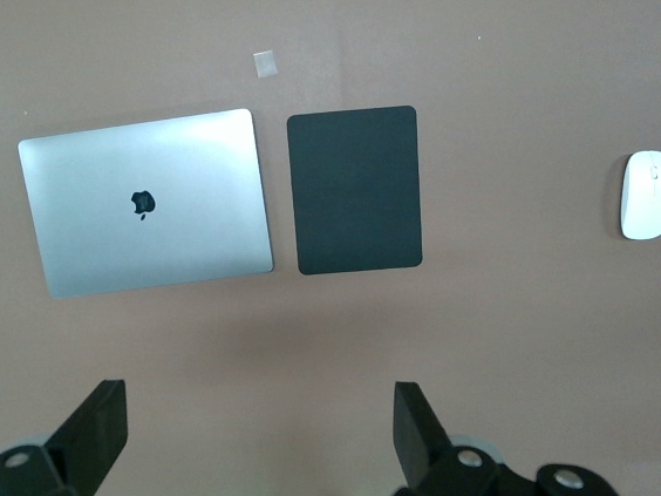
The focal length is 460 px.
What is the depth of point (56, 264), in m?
0.600
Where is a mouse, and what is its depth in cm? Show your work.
Position in the image: (641, 189)
Endpoints: (641, 151), (641, 239)
Size in pixels = 239 − 151 = 88 px
True size ≈ 11.3 cm
Depth = focal length × true size / size in pixels = 460 × 11.3 / 88 = 59.1 cm
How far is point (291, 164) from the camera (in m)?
0.581
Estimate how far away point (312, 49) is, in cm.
56.0
